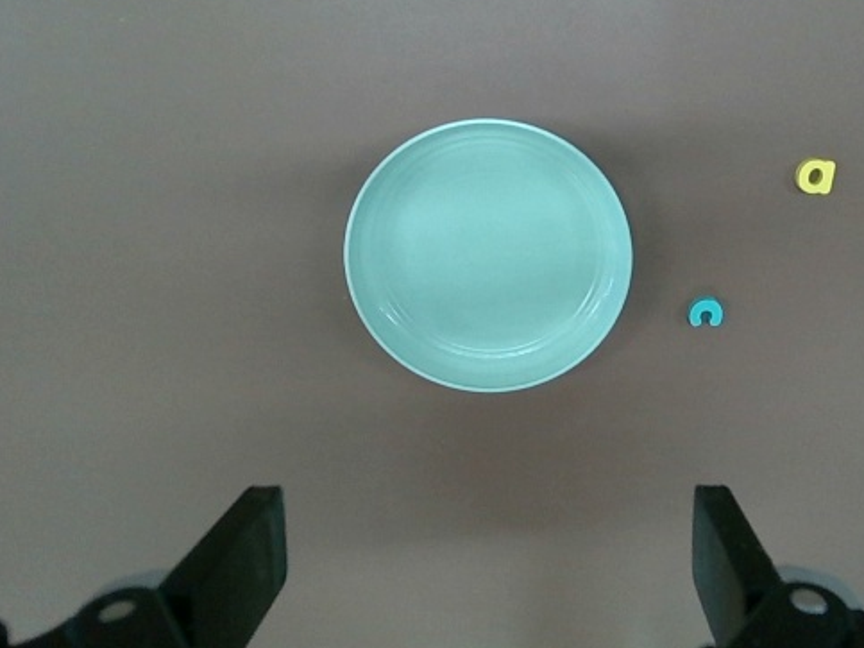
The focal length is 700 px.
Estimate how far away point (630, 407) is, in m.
0.539
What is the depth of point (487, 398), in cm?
53.2
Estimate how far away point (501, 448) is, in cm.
54.4
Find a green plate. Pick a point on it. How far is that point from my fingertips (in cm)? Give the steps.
Where the fingertips would meet: pixel (491, 500), depth ≈ 16.4 cm
Green plate: pixel (487, 253), depth ≈ 49.6 cm
Ahead = object depth − fingertip depth = 49.6 − 16.4 = 33.2 cm
Right of the fingertips ≈ -2.4 cm
Down from the fingertips ≈ -5.2 cm
Distance = √(ahead² + right² + down²) = √(33.2² + (-2.4)² + (-5.2)²) = 33.7 cm
